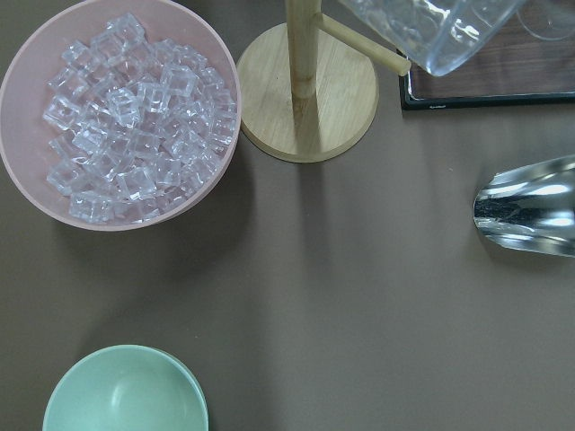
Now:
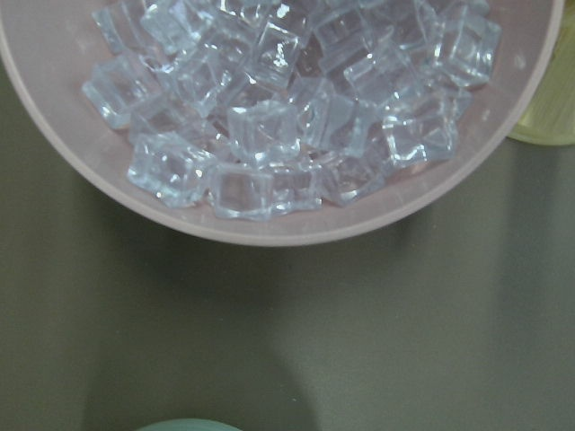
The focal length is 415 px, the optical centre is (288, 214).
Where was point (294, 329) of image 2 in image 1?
[189, 293]
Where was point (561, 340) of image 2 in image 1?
[345, 270]
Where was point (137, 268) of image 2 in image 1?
[94, 274]
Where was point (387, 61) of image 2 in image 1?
[189, 139]
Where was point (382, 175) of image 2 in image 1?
[192, 192]
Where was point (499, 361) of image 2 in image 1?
[312, 289]
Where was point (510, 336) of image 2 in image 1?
[315, 273]
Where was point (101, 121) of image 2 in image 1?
[57, 193]
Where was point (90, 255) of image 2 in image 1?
[66, 272]
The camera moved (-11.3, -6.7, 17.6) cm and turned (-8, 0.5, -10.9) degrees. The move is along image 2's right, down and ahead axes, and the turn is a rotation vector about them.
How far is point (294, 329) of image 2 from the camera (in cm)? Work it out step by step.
Match in image 1: (189, 293)
Lens distortion: small
With the camera's turn undone = (189, 293) rotated by (8, -0.5, 10.9) degrees = (179, 214)
Shift in x = 179 − 294 = -115 px
Pixels from centre = 179 − 288 = -109 px
Depth = (focal length × move right − pixels from centre × move ahead) / shift = (415 × (-11.3) − (-109) × 17.6) / (-115) = (-4689.5 − (-1918.4)) / (-115) = -2771.1 / (-115) = 24.1 cm
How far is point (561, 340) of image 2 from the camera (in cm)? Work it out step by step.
Match in image 1: (345, 270)
Lens distortion: small
With the camera's turn undone = (345, 270) rotated by (8, -0.5, 10.9) degrees = (335, 221)
Shift in x = 335 − 561 = -226 px
Pixels from centre = 335 − 288 = 47 px
Depth = (focal length × move right − pixels from centre × move ahead) / shift = (415 × (-11.3) − 47 × 17.6) / (-226) = (-4689.5 − 827.2) / (-226) = -5516.7 / (-226) = 24.4 cm
